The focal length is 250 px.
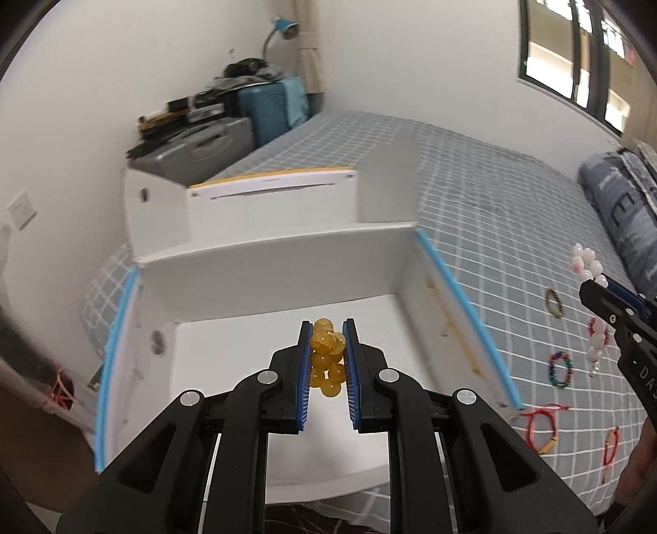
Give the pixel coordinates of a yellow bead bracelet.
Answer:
(327,356)

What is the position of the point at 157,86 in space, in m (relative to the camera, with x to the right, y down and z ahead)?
(-0.632, -0.680, 0.587)

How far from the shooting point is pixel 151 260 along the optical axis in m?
0.235

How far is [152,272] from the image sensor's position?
244 millimetres

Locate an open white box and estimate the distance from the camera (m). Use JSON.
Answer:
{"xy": [288, 263], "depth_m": 0.283}

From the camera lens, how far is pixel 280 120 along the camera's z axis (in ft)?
3.143

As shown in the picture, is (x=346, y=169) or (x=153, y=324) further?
(x=346, y=169)

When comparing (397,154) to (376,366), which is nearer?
(376,366)

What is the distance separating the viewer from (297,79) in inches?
37.13

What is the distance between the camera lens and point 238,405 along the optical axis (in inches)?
2.36

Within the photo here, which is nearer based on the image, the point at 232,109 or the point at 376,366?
the point at 376,366

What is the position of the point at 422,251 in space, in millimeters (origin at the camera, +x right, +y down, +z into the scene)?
(108, -21, 269)

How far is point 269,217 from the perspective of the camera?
47.0 centimetres

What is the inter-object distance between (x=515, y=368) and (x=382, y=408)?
334 mm

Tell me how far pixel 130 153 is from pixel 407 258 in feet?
2.940

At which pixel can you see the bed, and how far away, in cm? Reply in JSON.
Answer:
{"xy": [513, 230], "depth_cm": 52.0}

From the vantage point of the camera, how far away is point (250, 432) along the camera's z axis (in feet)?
0.166

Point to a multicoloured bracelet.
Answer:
(561,370)

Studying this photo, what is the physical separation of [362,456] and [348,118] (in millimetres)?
1234

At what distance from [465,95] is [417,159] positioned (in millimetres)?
1021

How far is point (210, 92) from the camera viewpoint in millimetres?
746
